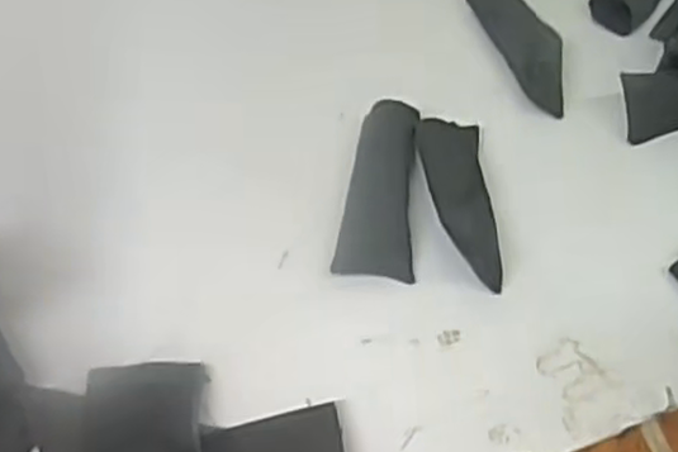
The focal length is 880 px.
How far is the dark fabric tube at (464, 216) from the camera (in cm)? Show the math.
Endpoints: (457, 123), (488, 289)
Actual span ≈ 9.2 cm
Span in pixels = √((488 − 457)² + (289 − 123)²) = 169 px
Depth = focal length × actual span / span in pixels = 880 × 9.2 / 169 = 47.9 cm
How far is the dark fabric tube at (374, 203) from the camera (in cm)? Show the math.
Endpoints: (394, 100), (371, 276)
Actual span ≈ 9.8 cm
Span in pixels = √((394 − 371)² + (276 − 100)²) = 177 px
Depth = focal length × actual span / span in pixels = 880 × 9.8 / 177 = 48.7 cm
